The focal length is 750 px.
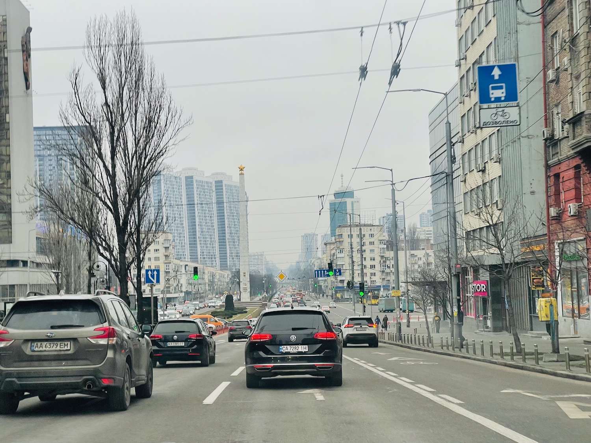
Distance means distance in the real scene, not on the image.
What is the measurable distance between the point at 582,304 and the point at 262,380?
832 inches

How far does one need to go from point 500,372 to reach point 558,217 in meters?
16.5

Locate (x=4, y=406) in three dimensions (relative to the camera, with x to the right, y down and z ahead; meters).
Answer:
(-4.15, 2.64, 10.66)

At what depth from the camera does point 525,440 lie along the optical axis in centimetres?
764

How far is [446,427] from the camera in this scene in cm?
870

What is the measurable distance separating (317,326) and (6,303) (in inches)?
1343

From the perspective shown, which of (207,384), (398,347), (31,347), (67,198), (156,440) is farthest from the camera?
(398,347)

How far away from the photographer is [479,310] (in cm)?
5147

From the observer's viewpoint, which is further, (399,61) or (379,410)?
(399,61)

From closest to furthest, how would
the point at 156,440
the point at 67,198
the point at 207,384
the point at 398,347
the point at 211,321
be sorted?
the point at 156,440
the point at 207,384
the point at 67,198
the point at 398,347
the point at 211,321

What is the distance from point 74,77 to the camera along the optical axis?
97.2 ft

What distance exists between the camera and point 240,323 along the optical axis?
52.2 metres

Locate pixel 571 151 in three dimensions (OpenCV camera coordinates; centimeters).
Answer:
(1116, -281, 3016)

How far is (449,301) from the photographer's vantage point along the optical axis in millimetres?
37219

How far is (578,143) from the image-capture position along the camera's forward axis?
91.2 feet

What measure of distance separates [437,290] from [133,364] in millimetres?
44676

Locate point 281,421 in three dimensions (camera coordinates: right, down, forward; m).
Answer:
(-0.17, 2.53, 9.48)

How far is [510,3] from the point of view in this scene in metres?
43.1

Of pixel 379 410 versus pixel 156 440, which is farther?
pixel 379 410

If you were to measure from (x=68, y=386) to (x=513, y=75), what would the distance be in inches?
520

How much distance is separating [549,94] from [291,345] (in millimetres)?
25672

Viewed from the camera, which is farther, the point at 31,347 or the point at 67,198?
the point at 67,198

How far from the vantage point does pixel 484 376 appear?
17.2 meters
